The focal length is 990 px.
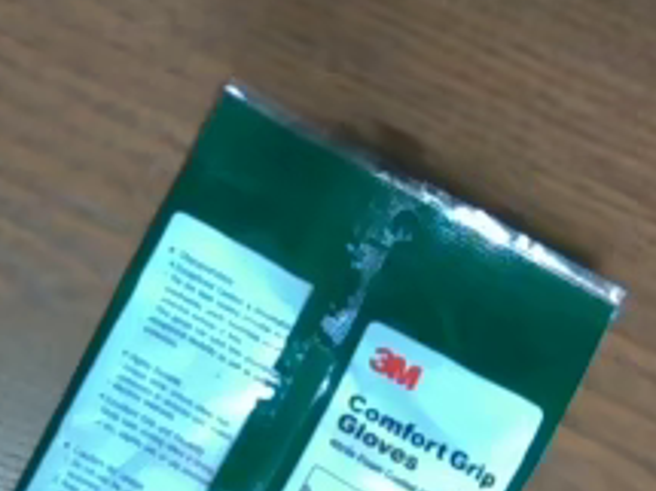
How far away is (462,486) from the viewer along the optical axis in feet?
0.961

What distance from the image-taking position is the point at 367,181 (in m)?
0.310

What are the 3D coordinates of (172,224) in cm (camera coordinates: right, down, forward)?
(-4.9, -0.6, 30.9)

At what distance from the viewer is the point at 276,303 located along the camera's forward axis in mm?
302

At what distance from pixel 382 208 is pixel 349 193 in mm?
11

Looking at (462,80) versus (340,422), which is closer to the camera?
(340,422)

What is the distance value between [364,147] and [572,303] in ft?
0.268

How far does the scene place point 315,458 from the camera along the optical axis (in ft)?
0.960

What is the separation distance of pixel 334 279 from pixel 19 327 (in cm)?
10.1

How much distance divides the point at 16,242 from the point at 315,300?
97mm

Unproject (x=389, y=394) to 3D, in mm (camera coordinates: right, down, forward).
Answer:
(18, 45, 296)

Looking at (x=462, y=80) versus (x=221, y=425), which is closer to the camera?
(x=221, y=425)

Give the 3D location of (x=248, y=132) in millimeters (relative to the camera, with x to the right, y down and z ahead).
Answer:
(-26, -35, 316)

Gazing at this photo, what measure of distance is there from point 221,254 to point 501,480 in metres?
0.109

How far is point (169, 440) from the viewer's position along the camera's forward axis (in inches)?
11.75

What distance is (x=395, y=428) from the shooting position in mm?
294

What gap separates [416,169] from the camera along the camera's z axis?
1.079 feet

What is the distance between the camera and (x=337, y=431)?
0.294m

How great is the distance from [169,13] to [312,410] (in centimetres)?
13.3

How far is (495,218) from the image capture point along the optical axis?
332 millimetres

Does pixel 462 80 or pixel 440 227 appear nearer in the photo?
pixel 440 227
